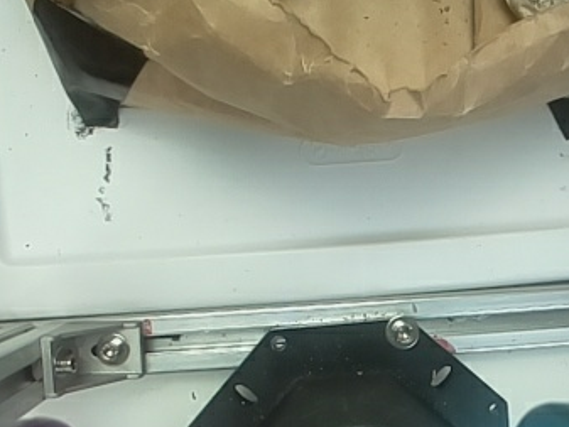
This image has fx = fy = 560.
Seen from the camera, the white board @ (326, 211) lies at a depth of 278 mm.
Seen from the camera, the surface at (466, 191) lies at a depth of 276 mm.
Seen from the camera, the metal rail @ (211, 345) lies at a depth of 281 mm.
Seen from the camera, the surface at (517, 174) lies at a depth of 276 mm.
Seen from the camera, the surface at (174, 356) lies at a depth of 280 mm.
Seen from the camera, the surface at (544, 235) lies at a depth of 274 mm.
